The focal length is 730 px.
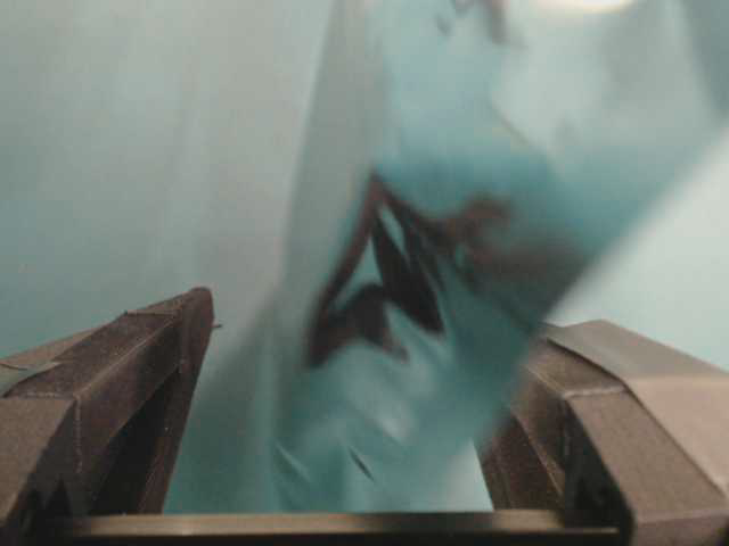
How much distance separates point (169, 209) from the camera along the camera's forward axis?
204 mm

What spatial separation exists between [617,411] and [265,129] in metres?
0.15

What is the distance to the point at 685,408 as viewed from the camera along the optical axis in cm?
8.6

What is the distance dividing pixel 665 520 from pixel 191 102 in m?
0.18

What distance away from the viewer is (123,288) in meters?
0.19

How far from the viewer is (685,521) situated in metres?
0.07

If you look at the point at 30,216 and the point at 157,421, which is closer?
the point at 157,421

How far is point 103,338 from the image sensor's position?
0.11m

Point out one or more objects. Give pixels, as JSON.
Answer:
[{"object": "blurred bag", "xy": [399, 377]}]

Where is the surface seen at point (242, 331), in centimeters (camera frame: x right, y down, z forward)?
(-3.0, 1.7, 20.0)

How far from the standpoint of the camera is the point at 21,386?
0.09 m

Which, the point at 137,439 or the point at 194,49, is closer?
the point at 137,439

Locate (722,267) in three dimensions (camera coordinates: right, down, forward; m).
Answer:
(0.122, 0.000, 0.236)

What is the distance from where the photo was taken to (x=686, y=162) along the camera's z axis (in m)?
0.24

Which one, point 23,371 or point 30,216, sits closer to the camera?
point 23,371

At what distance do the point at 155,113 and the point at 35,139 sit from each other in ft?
0.11

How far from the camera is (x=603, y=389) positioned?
9.0 centimetres
